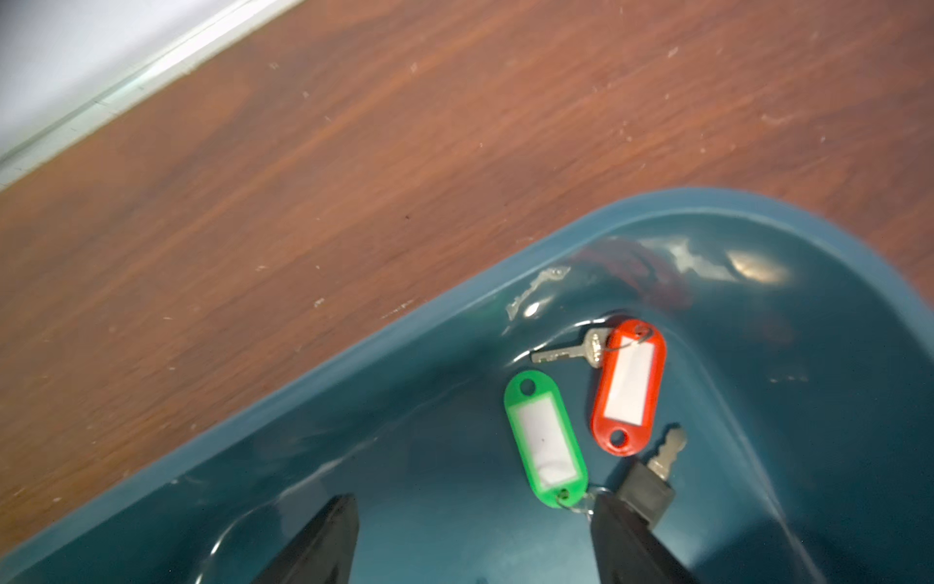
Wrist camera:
> If you had to nudge the red oblong tag seen at <634, 357> out of the gripper's reach, which direction, right or left, in the camera frame would you nudge it?
right
> Taking x to grow rightward, would the offset dx = x_object - x_centre for the red oblong tag seen at <634, 357> be positive or negative?
positive
